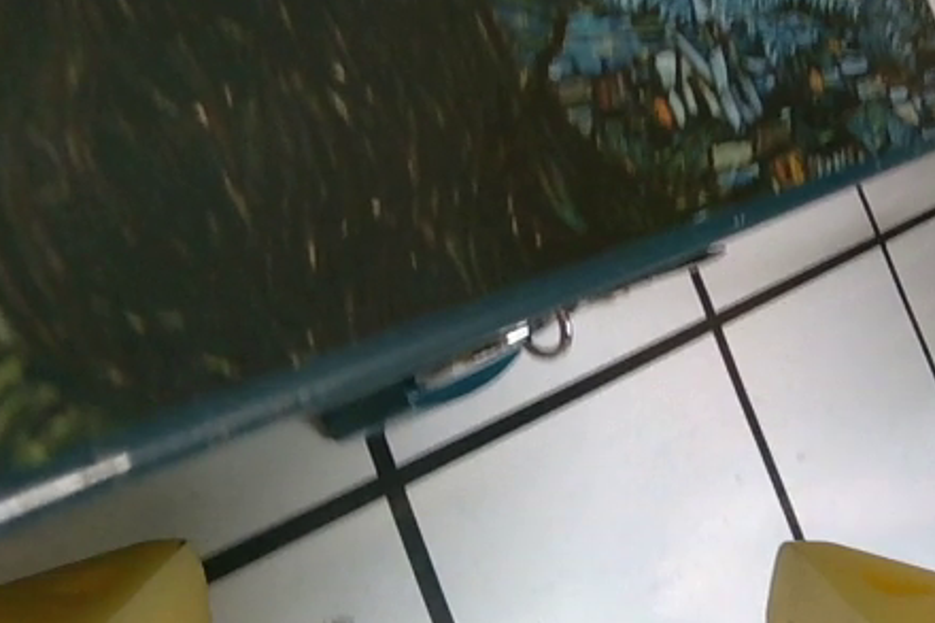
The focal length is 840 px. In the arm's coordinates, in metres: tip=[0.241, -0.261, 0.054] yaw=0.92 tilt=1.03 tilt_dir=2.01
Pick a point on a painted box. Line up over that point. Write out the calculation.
Painted box: pixel (332, 37)
Spot straight below the gripper: (306, 592)
Offset right in the image ≈ -0.038 m, after correcting for the viewing angle (in raw pixels, the point is right of the landing spot)
Offset up in the image ≈ 0.038 m
Image right, in the arm's axes = (cos(yaw), sin(yaw)) = (cos(0.92), sin(0.92)) = (0.606, 0.796)
Image up, in the arm's axes = (-sin(yaw), cos(yaw)) = (-0.796, 0.606)
Move = offset right × image right + offset up × image up = -0.038 × (0.606, 0.796) + 0.038 × (-0.796, 0.606) = (-0.053, -0.007) m
Goal = tip + move = (0.241, -0.261) + (-0.053, -0.007) = (0.188, -0.268) m
Distance to move = √((-0.053)² + (-0.007)²) = 0.053 m
Already lined up (within 0.02 m)? 0.053 ≥ 0.02, so no
